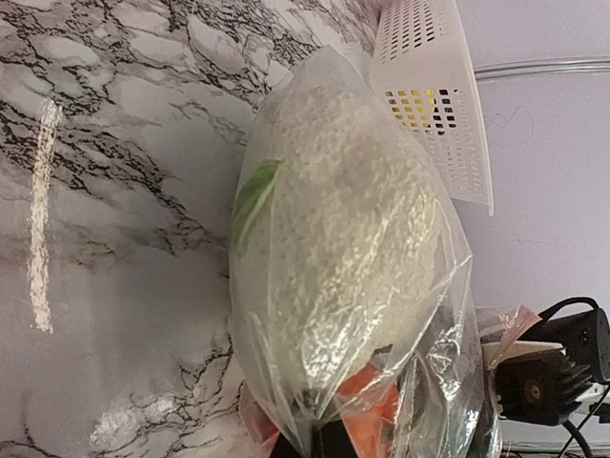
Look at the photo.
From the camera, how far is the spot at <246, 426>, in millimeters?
Approximately 139 mm

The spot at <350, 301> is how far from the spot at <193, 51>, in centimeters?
Approximately 12.4 cm

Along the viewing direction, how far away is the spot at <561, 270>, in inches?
Approximately 24.4 in

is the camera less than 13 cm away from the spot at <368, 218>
Yep

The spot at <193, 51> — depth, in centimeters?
Approximately 12.1 cm

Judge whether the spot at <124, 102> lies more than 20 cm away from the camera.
Nope

